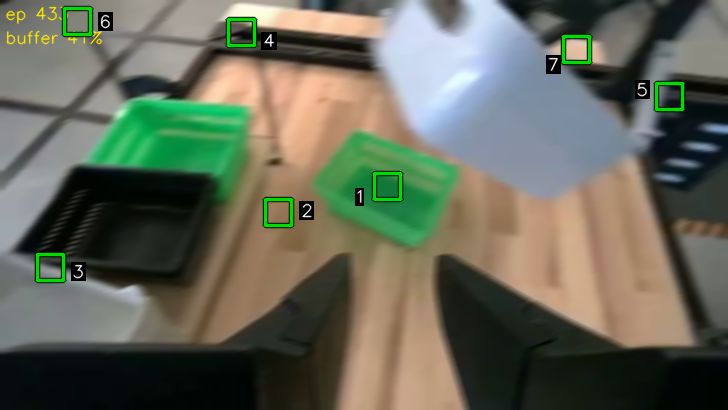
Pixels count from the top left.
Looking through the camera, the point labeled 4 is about 70.6 centimetres away.
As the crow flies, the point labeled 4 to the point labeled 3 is 54.3 centimetres.
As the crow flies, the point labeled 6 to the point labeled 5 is 311.1 centimetres.
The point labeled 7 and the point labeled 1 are 49.8 centimetres apart.
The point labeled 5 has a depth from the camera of 61.4 centimetres.
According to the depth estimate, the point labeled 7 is 69.9 centimetres from the camera.
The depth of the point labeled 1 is 51.4 centimetres.
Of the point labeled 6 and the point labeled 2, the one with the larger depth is the point labeled 6.
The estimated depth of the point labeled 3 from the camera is 33.3 centimetres.
